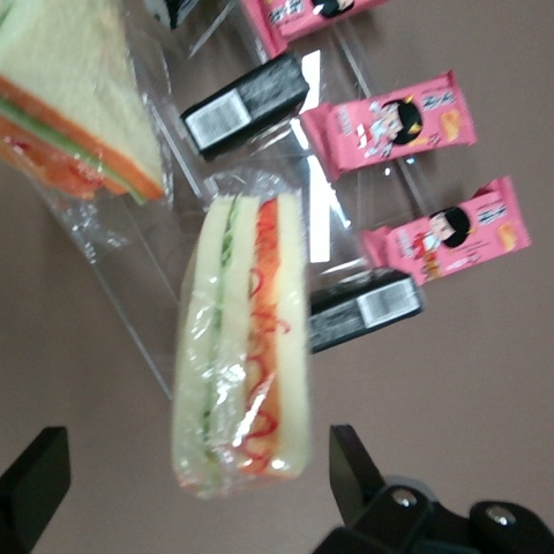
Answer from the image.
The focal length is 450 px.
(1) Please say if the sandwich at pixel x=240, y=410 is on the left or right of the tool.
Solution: right
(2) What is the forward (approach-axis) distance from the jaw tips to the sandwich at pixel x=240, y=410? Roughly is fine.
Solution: about 1 cm
